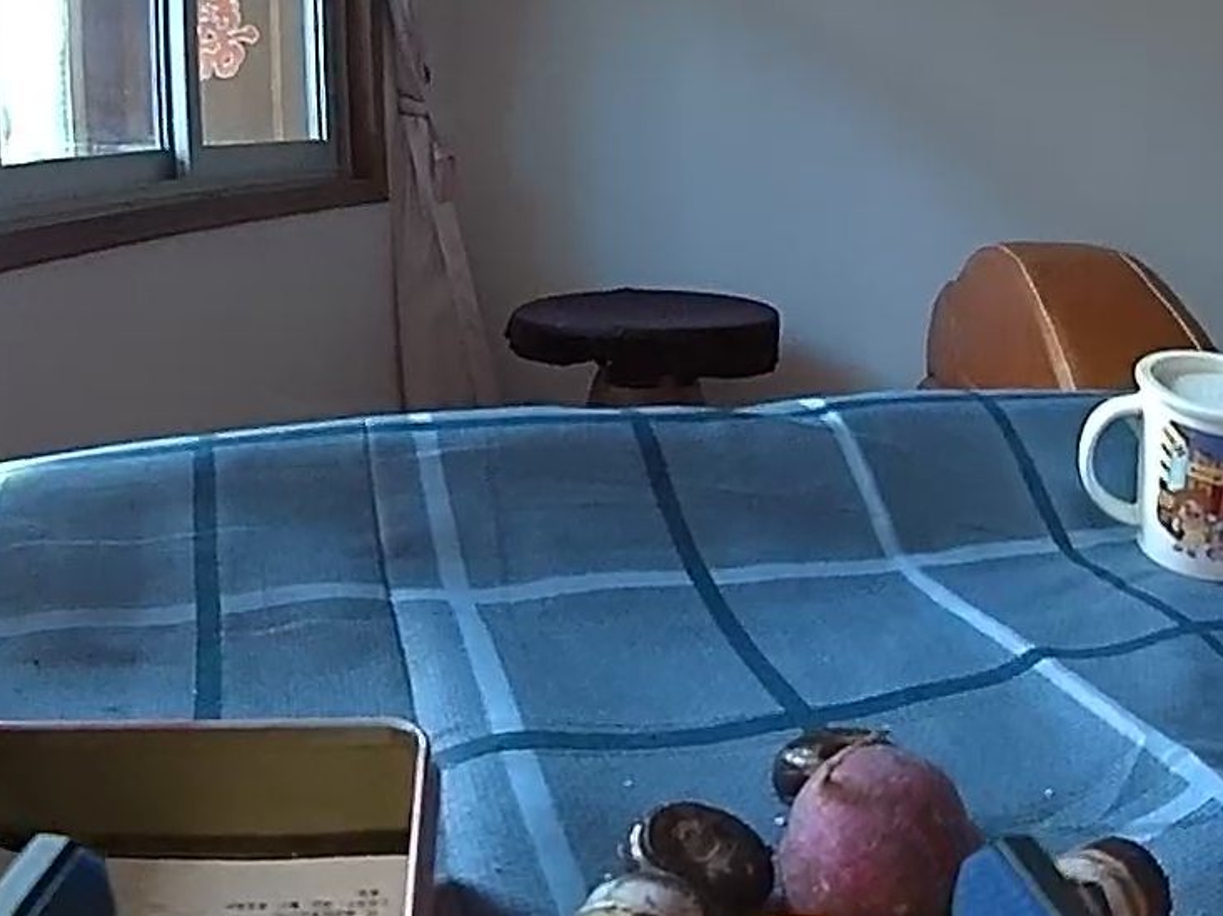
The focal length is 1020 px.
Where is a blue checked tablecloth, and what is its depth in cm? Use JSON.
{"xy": [728, 614], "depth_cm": 41.1}
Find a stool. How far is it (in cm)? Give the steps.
Position in the image: (644, 339)
Edges: (509, 347), (780, 347)
Apparent span = 780 - 509 = 271 px
Actual span: about 57.6 cm
Depth = focal length * actual span / apparent span = 1020 * 57.6 / 271 = 216.8 cm
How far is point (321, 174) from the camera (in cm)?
215.8
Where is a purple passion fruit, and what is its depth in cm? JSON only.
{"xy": [878, 831], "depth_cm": 21.9}
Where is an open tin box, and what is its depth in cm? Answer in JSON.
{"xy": [161, 798], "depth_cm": 26.7}
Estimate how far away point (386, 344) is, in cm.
246.0
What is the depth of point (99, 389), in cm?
151.4
